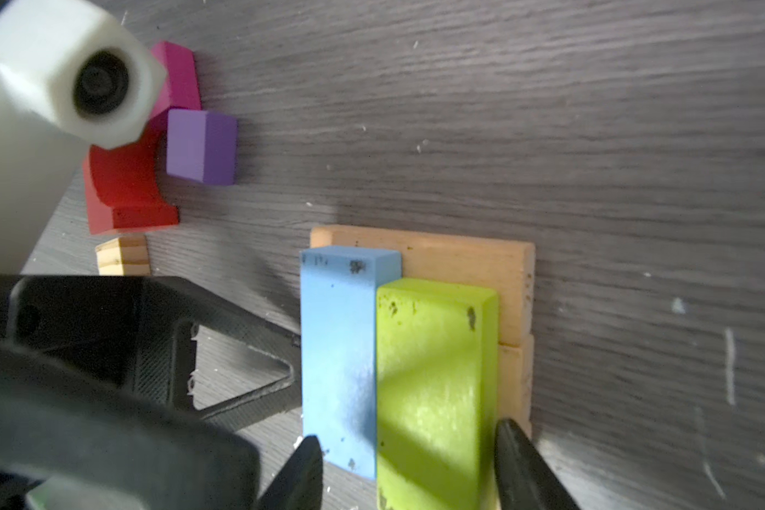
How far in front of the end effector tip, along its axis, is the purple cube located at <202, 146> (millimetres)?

about 94 millimetres

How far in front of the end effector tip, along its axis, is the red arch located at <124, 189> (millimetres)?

about 117 millimetres

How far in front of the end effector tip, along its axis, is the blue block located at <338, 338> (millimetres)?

about 20 millimetres

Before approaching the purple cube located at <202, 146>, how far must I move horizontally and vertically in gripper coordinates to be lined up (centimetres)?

left by 8.7 centimetres and up by 4.4 centimetres

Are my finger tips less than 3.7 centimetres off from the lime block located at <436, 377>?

yes

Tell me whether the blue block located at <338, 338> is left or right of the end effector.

left

